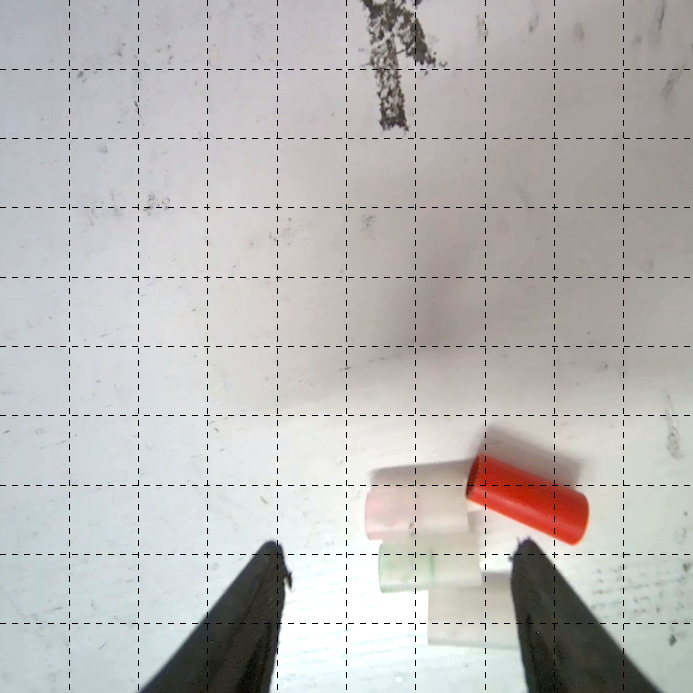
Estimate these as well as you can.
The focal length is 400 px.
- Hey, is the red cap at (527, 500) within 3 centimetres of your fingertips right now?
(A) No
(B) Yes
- (A) No
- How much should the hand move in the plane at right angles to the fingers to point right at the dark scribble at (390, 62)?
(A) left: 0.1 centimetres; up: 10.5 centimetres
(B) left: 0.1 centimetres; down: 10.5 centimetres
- (A) left: 0.1 centimetres; up: 10.5 centimetres
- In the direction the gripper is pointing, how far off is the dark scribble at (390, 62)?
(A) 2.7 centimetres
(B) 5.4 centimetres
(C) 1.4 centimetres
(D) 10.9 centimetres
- (D) 10.9 centimetres
